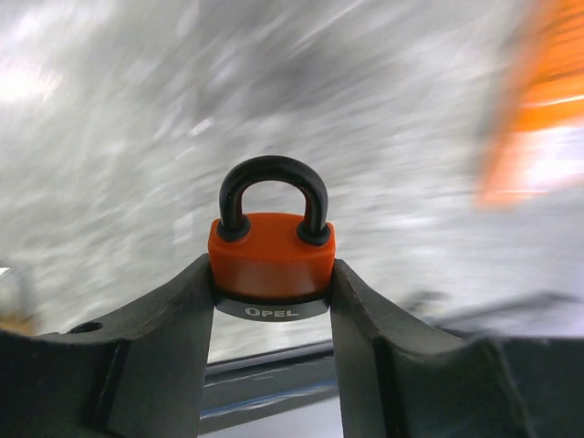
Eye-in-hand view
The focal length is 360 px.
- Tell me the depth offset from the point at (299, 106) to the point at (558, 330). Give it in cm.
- 41.9 centimeters.
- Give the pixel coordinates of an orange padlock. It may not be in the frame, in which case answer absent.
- (272, 256)
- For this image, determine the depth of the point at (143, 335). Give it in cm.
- 6.9 centimeters.
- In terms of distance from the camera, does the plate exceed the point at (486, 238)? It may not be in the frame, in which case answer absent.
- absent
